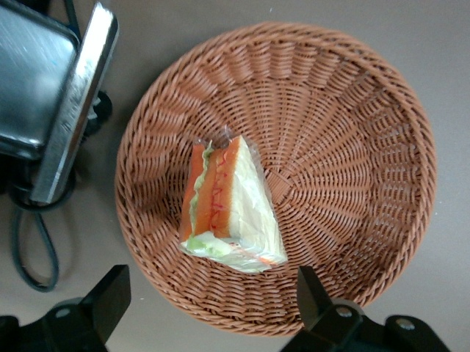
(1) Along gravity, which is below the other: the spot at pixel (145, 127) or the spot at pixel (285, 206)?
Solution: spot at pixel (285, 206)
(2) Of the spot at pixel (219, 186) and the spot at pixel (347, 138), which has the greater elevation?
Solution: spot at pixel (219, 186)
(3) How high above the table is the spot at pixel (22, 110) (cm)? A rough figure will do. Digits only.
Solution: 5
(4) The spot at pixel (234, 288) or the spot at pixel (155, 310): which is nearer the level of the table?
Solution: spot at pixel (155, 310)
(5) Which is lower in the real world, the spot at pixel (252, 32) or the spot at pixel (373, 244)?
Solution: spot at pixel (373, 244)
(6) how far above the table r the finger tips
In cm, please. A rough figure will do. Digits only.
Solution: 15
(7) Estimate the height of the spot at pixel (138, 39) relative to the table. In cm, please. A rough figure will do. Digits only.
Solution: 0
